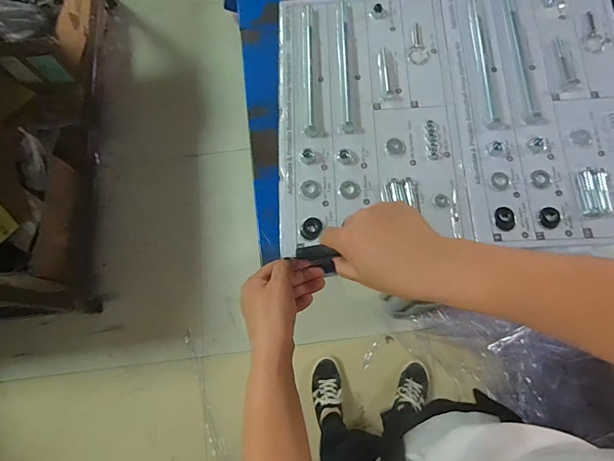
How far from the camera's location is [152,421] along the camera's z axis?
1.68 m

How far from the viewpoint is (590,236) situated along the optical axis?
464 mm

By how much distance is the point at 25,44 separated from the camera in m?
1.75

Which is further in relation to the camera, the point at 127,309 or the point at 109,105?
the point at 109,105

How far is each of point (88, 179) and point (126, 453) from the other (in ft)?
4.02

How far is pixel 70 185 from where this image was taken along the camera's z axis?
59.75 inches

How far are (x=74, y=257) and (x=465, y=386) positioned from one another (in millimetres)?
1593

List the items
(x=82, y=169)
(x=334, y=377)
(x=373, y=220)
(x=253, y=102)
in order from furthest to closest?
1. (x=82, y=169)
2. (x=334, y=377)
3. (x=253, y=102)
4. (x=373, y=220)

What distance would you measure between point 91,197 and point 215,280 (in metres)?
0.65

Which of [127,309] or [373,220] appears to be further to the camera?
[127,309]

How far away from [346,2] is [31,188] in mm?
1434

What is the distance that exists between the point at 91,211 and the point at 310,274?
4.734 ft

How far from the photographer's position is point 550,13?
21.88 inches

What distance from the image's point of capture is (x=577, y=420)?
1.27 metres

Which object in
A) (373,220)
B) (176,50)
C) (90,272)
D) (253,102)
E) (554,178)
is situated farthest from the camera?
(176,50)

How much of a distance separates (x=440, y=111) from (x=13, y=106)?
215.4 cm

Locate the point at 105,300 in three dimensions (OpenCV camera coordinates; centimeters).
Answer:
(-83.6, 28.9, 156.2)

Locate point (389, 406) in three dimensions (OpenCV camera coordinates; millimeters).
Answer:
(306, 649, 1372)

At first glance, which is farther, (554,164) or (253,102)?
(253,102)

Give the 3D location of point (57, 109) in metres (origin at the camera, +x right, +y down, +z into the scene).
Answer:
(-1.314, -0.637, 1.977)

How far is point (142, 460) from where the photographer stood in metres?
1.63

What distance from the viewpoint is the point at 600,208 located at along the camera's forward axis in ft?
1.54

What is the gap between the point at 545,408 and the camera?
1292mm
